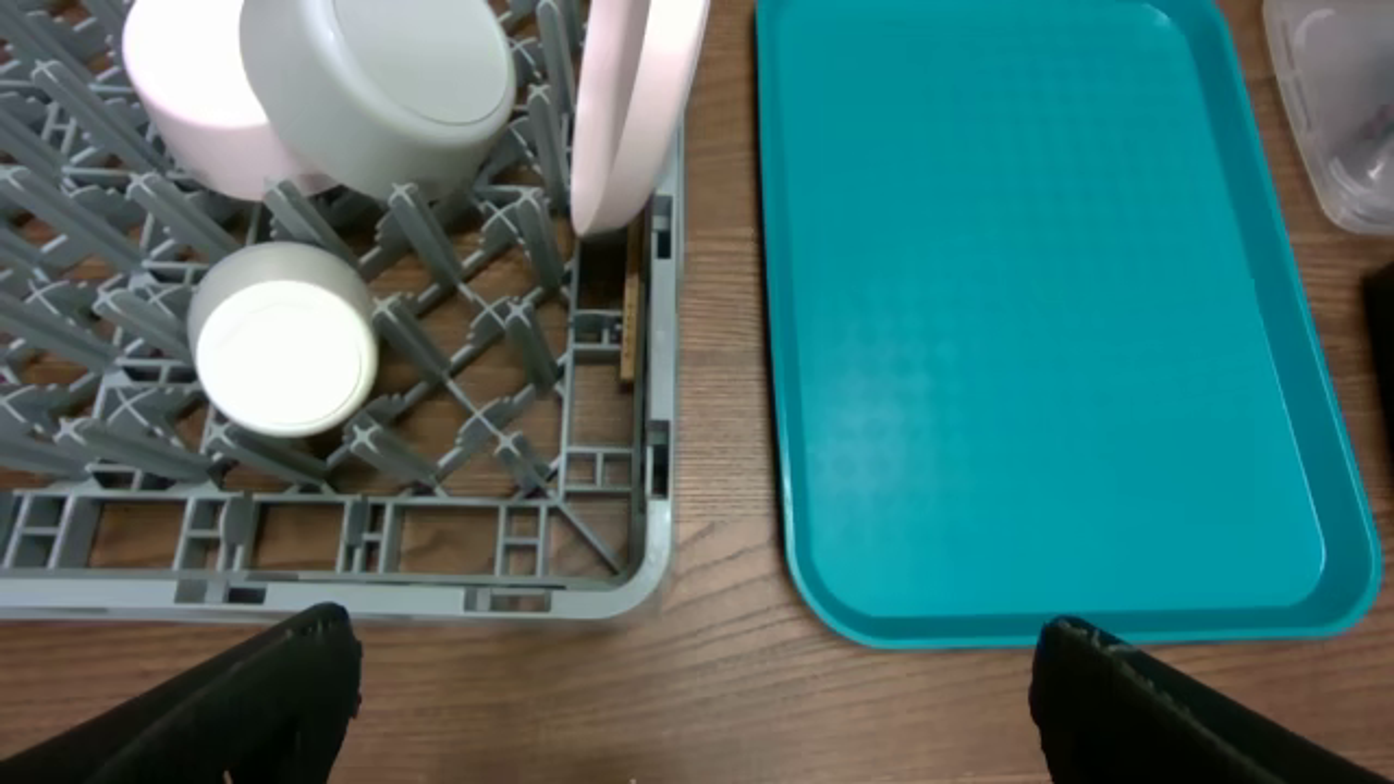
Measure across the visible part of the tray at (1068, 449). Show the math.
Real span ≈ 30.3 cm
Edges: (772, 329), (1306, 307)
Span in the image = √((1306 - 772)² + (329 - 307)²) = 534 px
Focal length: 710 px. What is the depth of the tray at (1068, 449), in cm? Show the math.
Depth = focal length × real span / span in the image = 710 × 30.3 / 534 = 40.3 cm
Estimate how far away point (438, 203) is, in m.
0.373
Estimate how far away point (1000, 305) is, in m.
0.395
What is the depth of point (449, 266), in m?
0.345
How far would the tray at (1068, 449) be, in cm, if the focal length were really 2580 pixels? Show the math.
Depth = focal length × real span / span in the image = 2580 × 30.3 / 534 = 146.4 cm
